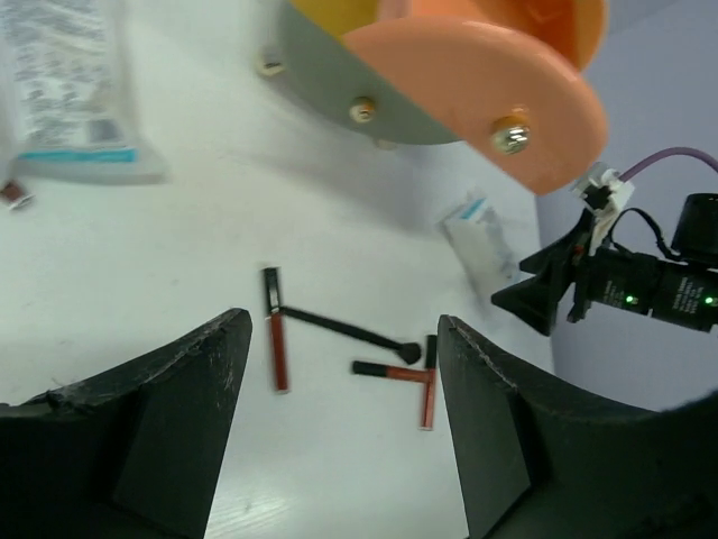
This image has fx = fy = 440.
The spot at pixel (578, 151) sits 29.2 cm from the camera.
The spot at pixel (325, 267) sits 41.8 cm from the camera.
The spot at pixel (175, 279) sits 32.1 cm from the camera.
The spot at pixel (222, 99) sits 36.8 cm from the camera.
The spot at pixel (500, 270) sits 63.0 cm from the camera.
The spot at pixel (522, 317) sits 49.0 cm from the camera.
